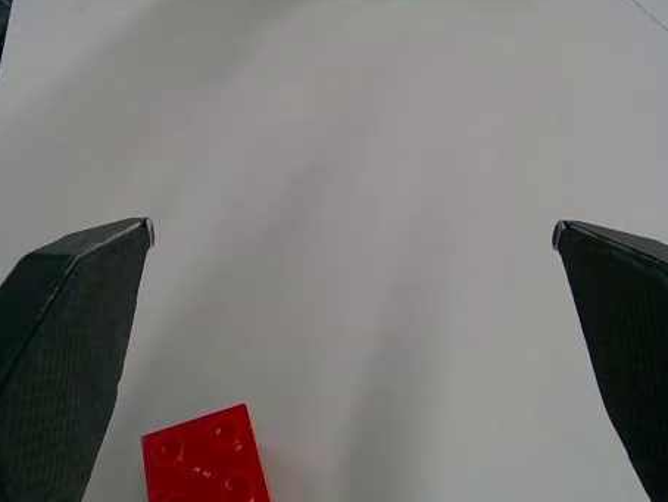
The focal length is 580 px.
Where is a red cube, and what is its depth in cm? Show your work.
Pixel: (206, 492)
Opposite edges: (149, 500), (262, 470)
Size in pixels = √((262 - 149)² + (500 - 470)²) = 117 px
Physical size ≈ 3.0 cm
Depth = focal length × physical size / size in pixels = 580 × 3.0 / 117 = 14.9 cm
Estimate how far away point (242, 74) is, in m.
0.326
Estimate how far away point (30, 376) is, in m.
0.060
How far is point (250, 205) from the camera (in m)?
0.262
